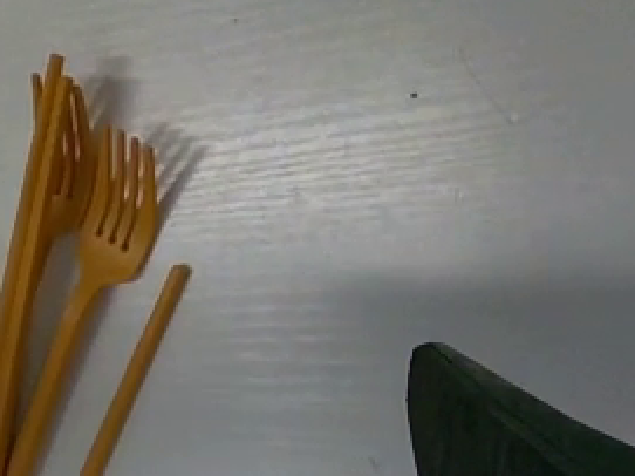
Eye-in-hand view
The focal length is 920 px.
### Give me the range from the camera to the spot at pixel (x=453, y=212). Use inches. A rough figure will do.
9

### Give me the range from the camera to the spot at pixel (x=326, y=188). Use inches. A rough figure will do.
10

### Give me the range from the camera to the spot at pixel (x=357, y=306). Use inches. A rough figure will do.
10

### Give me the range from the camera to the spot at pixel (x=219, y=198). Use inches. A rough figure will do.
10

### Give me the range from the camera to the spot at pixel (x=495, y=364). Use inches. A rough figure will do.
9

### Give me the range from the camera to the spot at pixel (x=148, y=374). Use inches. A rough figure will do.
10

